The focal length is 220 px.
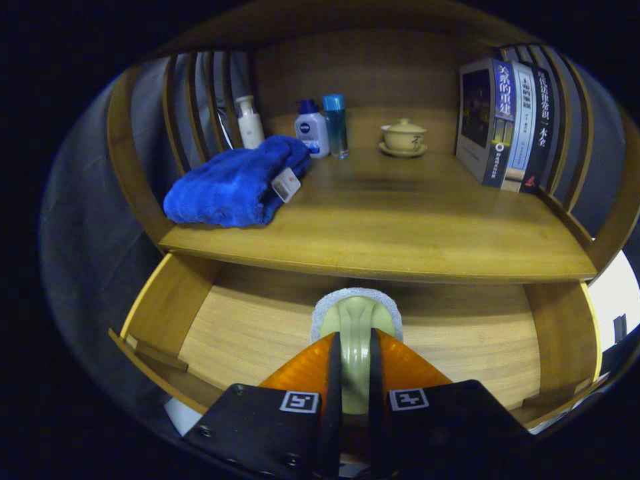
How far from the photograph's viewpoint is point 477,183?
24.7cm

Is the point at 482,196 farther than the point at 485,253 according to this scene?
Yes

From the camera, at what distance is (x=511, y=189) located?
0.723 ft

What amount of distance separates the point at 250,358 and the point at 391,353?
0.647ft

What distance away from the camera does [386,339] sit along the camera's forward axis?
116mm

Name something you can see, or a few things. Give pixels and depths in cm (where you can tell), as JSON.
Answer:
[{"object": "brush", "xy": [356, 319], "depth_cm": 13.4}, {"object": "book", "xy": [501, 100]}]

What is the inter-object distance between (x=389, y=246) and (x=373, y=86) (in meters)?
0.394

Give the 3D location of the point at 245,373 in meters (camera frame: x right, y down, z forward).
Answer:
(-0.097, 0.177, 0.202)

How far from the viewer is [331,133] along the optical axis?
0.355 metres

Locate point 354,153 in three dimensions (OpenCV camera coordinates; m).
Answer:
(0.064, -0.204, 0.412)

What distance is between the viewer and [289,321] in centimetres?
25.7

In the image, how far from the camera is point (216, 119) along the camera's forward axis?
310 millimetres

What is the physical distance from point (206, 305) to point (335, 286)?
21.3 cm

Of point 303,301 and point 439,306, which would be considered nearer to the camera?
point 439,306

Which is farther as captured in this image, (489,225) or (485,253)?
(489,225)

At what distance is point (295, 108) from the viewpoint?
15.87 inches

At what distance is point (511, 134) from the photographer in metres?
0.166

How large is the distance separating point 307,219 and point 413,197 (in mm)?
126
